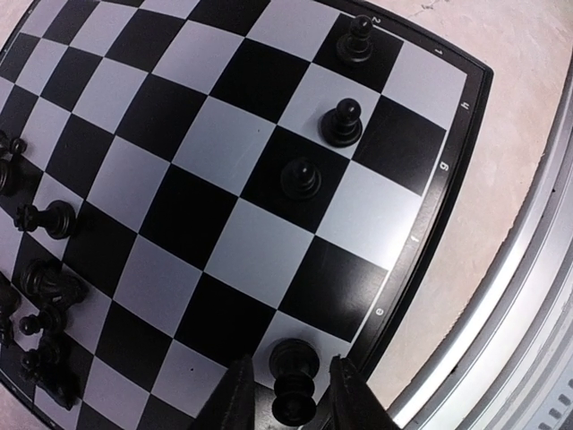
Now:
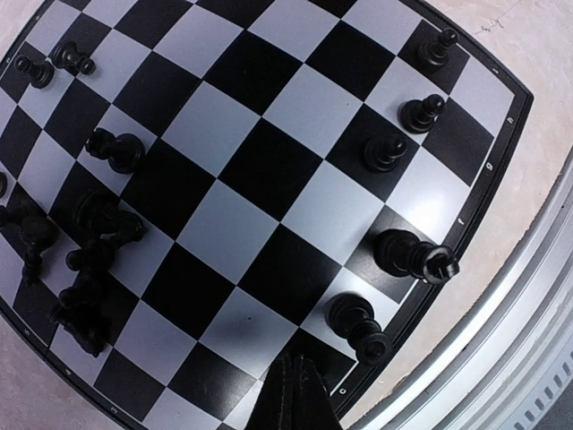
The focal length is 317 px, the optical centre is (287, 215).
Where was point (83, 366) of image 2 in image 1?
[63, 418]
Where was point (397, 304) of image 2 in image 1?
[348, 342]
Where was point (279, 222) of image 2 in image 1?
[202, 271]
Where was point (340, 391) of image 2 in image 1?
out of view
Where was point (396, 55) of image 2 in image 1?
[311, 62]
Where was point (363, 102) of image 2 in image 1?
[277, 124]
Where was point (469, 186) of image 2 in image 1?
[420, 195]
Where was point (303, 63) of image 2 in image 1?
[208, 95]
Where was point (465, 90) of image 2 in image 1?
[401, 82]
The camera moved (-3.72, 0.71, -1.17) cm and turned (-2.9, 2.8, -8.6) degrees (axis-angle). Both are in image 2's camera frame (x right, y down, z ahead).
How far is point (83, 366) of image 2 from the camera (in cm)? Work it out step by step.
Match in image 1: (63, 418)
Lens distortion: too large to triangulate
Depth by eye ≈ 12.6 cm
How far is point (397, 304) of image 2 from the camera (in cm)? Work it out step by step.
Match in image 1: (348, 342)
Lens distortion: too large to triangulate
Depth by eye ≈ 12.9 cm
